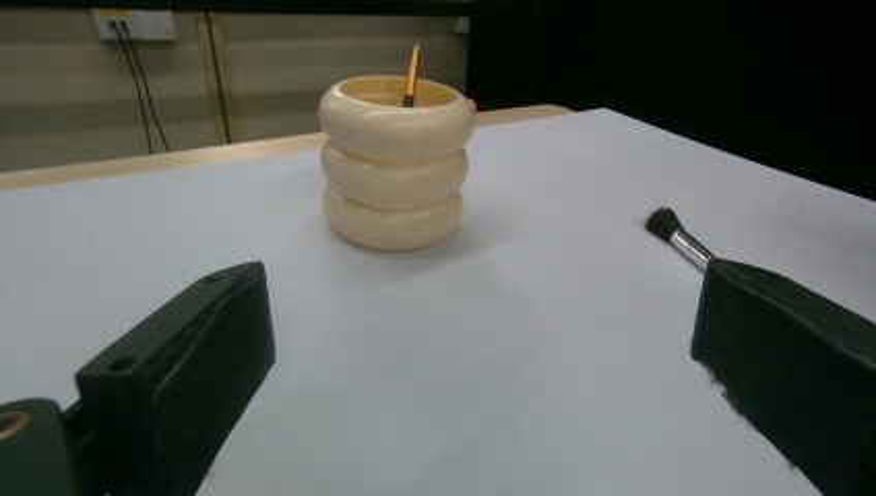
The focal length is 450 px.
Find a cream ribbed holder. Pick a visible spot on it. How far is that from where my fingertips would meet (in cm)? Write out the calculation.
Where the fingertips would meet: at (476, 278), depth: about 11.4 cm
Cream ribbed holder: at (393, 160), depth: about 27.0 cm
Forward = object depth - fingertip depth = 27.0 - 11.4 = 15.6 cm
Right of the fingertips: about -3.7 cm
Down from the fingertips: about -6.1 cm
Distance = sqrt(forward^2 + right^2 + down^2) = sqrt(15.6^2 + (-3.7)^2 + (-6.1)^2) = 17.2 cm
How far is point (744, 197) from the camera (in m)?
0.447
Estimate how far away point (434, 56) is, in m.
1.803
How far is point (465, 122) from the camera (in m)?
0.286
